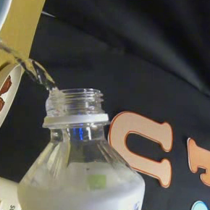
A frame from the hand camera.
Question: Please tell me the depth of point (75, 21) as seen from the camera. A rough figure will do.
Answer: 0.91 m.

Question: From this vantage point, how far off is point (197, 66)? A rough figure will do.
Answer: Looks like 1.05 m.

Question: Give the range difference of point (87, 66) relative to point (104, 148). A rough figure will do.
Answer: 0.80 m farther.

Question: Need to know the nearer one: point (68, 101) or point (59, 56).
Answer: Point (68, 101) is nearer.

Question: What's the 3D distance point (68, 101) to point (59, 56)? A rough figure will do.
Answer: It comes to 0.82 m.

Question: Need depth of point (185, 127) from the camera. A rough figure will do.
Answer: It's roughly 0.98 m from the lens.

